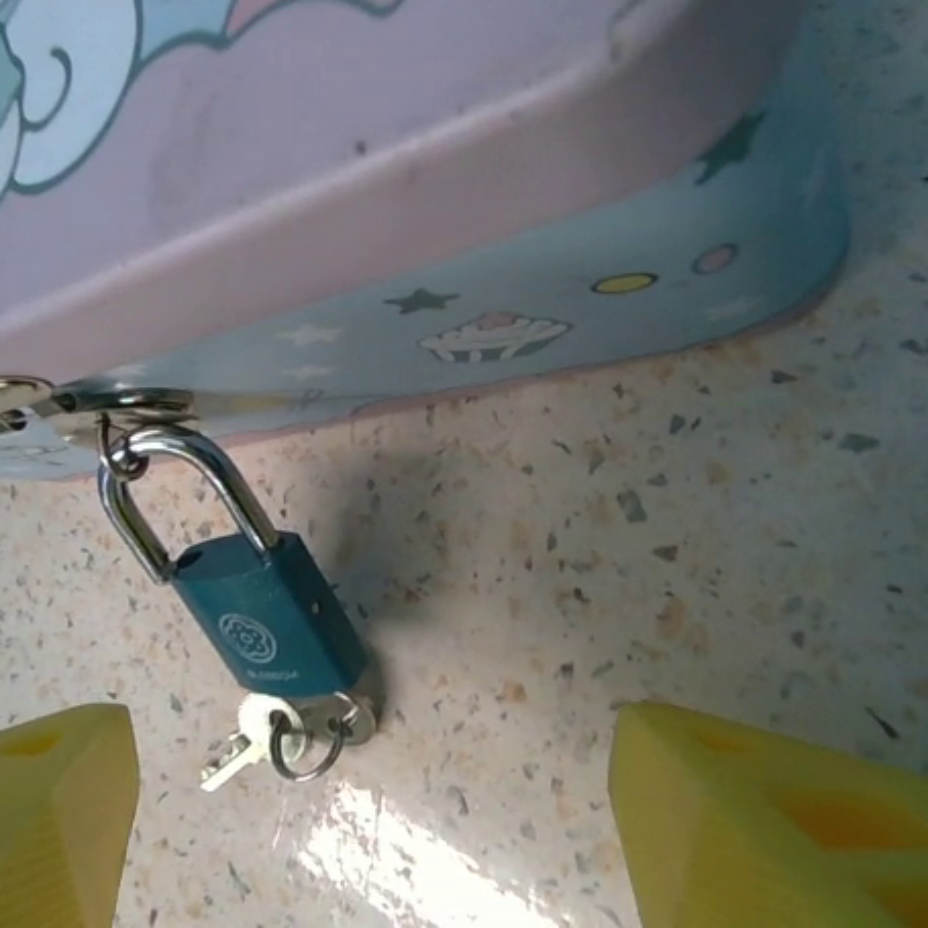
Operator: How long does the padlock measure from end to end?
A: 4.8 cm
B: 3.2 cm
Robot: A
Operator: The padlock and the key at (245, 749): which of them is farther from the lens?
A: the key
B: the padlock
Robot: A
